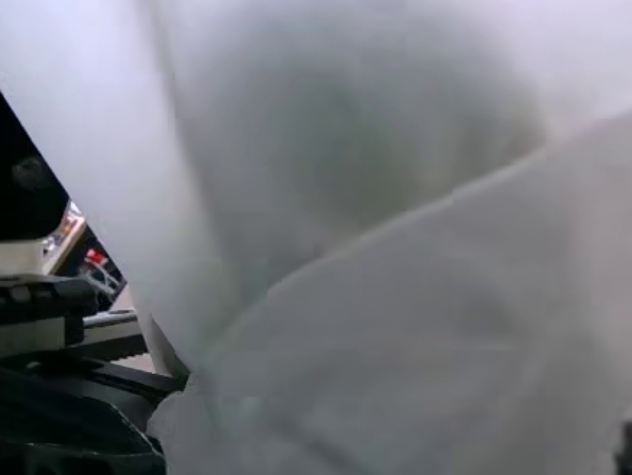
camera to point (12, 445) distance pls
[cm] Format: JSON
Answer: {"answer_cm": 9.3}
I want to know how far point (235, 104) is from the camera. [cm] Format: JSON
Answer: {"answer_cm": 8.5}
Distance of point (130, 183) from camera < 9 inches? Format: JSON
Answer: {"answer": true}
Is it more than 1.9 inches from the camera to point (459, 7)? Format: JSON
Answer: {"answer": true}
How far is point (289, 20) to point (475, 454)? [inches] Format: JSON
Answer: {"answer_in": 3.1}
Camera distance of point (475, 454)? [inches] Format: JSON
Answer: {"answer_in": 3.8}
